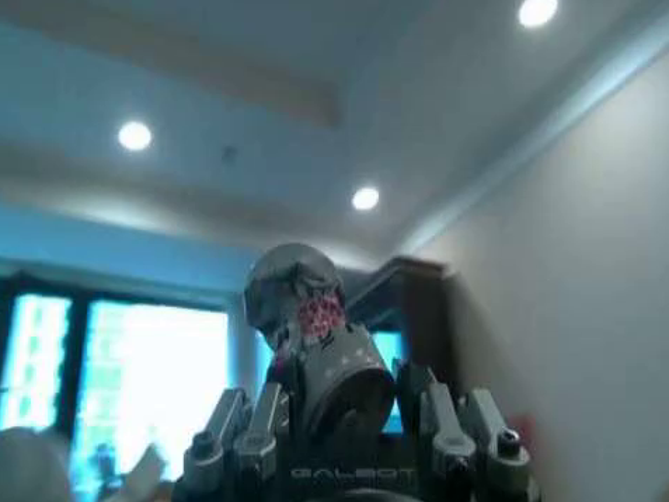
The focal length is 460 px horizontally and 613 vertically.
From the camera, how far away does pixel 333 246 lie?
3.508 meters

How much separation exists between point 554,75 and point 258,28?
156.9 cm

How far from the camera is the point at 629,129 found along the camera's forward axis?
2.180 m

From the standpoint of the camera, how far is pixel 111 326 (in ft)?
11.670

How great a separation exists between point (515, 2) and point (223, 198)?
1965 mm

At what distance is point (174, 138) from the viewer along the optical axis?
8.319ft

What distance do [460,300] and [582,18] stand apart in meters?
1.432

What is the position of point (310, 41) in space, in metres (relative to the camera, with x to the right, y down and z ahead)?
(-0.121, -0.787, 2.243)

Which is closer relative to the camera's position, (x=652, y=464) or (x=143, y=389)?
(x=652, y=464)

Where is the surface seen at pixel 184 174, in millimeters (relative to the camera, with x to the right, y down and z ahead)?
(-951, -364, 2825)

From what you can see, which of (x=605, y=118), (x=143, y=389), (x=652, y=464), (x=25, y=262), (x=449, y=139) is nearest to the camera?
(x=652, y=464)

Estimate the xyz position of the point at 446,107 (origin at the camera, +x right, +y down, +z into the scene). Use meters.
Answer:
(0.633, -0.614, 2.588)

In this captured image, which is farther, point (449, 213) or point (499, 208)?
point (449, 213)

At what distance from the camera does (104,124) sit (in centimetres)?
238.8

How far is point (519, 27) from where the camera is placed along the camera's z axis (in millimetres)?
2177

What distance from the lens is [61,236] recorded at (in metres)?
2.779

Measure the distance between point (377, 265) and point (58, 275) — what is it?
2.467 metres

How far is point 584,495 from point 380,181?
5.727 ft

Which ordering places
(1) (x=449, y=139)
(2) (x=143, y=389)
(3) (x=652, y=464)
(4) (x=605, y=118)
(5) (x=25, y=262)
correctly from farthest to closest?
(2) (x=143, y=389) > (5) (x=25, y=262) > (1) (x=449, y=139) > (4) (x=605, y=118) > (3) (x=652, y=464)

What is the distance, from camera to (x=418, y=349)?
281.6cm

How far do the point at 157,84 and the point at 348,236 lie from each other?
1.831 m

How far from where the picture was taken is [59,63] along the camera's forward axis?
2.042 meters

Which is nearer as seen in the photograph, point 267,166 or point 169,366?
point 267,166
